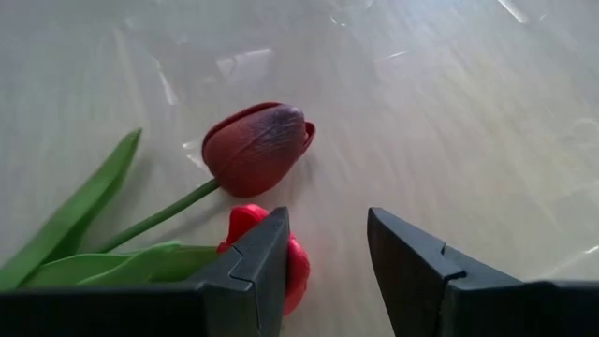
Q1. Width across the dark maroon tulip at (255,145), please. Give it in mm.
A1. 40 mm.

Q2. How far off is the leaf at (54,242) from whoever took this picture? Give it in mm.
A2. 113 mm.

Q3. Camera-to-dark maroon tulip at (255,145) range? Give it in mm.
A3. 109 mm.

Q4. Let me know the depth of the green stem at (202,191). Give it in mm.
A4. 123 mm.

